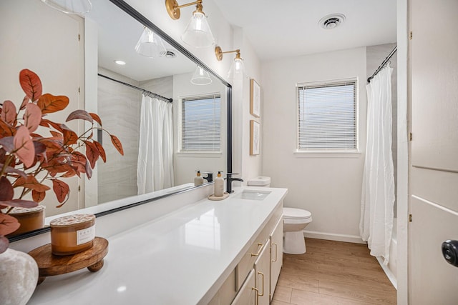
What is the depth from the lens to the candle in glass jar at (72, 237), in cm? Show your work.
Edges: (50, 234), (95, 234)
Physical size across the line of sight ≈ 13.7 cm
Apparent size = 95 - 50 = 45 px
Focal length ≈ 220 px
Distance = focal length × physical size / apparent size = 220 × 13.7 / 45 = 67.0 cm
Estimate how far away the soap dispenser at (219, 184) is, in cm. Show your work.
Edges: (219, 171), (218, 197)
Physical size across the line of sight ≈ 21.1 cm
Apparent size = √((219 - 218)² + (197 - 171)²) = 26 px
Distance = focal length × physical size / apparent size = 220 × 21.1 / 26 = 178.5 cm
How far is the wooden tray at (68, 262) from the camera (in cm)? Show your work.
Edges: (37, 265), (108, 249)
Physical size across the line of sight ≈ 21.8 cm
Apparent size = √((108 - 37)² + (265 - 249)²) = 73 px
Distance = focal length × physical size / apparent size = 220 × 21.8 / 73 = 65.7 cm
